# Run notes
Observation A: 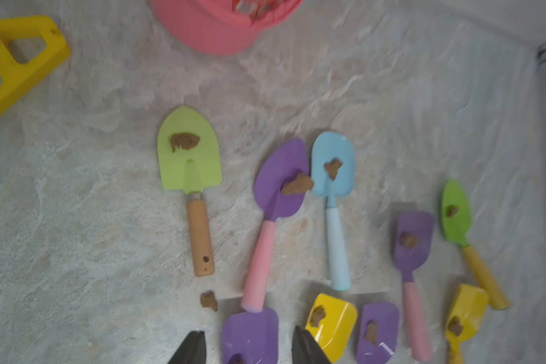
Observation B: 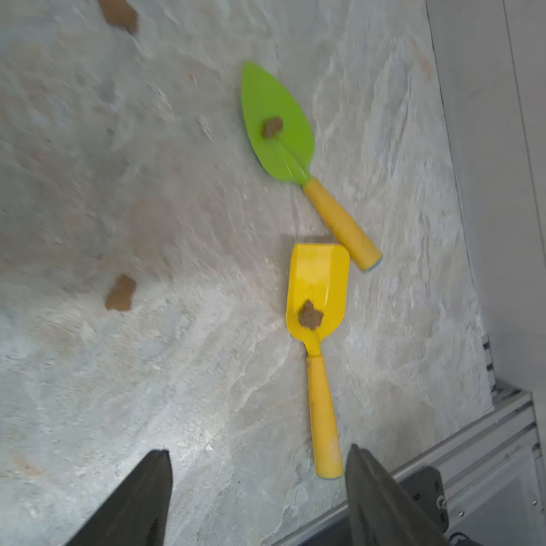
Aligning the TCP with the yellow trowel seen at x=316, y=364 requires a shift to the right.
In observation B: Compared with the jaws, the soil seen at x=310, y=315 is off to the right.
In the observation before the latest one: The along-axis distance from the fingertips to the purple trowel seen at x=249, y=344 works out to 13 centimetres.
